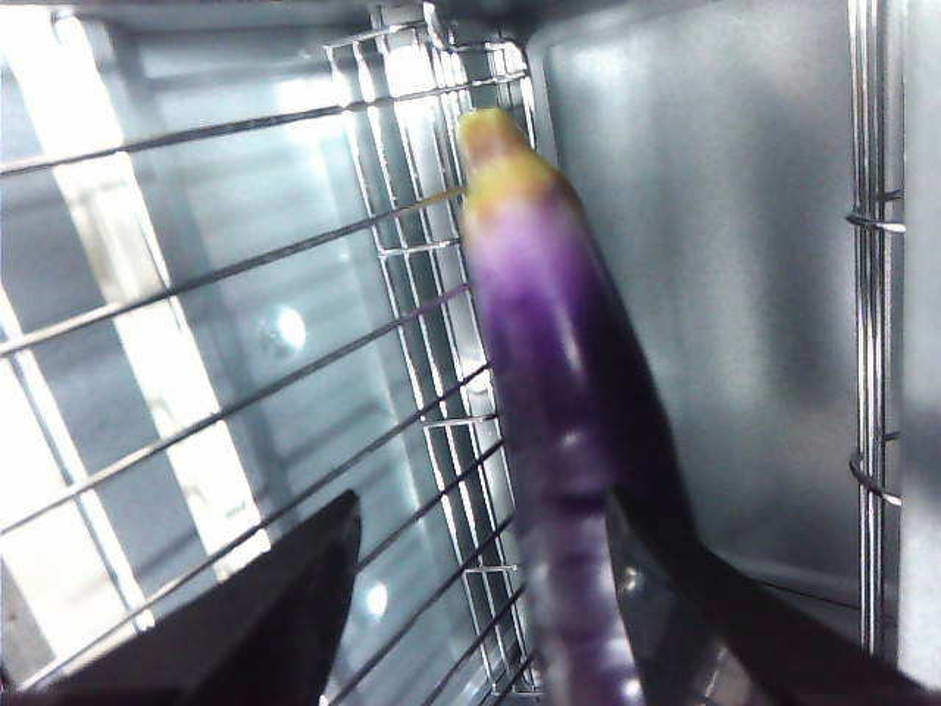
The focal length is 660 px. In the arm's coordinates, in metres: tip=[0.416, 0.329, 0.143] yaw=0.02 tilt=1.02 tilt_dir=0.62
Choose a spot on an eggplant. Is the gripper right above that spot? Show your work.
Eggplant: pixel (552, 368)
Where the gripper would land: (165, 482)
Offset right in the picture ~ 0.012 m
Offset up in the picture ~ 0.027 m
Picture right, in the arm's axes = (cos(yaw), sin(yaw)) = (cos(0.02), sin(0.02)) = (1.000, 0.020)
Picture up, in the arm's axes = (-sin(yaw), cos(yaw)) = (-0.020, 1.000)
Move = offset right * picture right + offset up * picture up = 0.012 * (1.000, 0.020) + 0.027 * (-0.020, 1.000) = (0.011, 0.027) m
Goal = tip + move = (0.416, 0.329) + (0.011, 0.027) = (0.427, 0.356) m
Distance to move = sqrt(0.011**2 + 0.027**2) = 0.029 m
Lined up (within 0.02 m)? 0.029 >= 0.02, so no
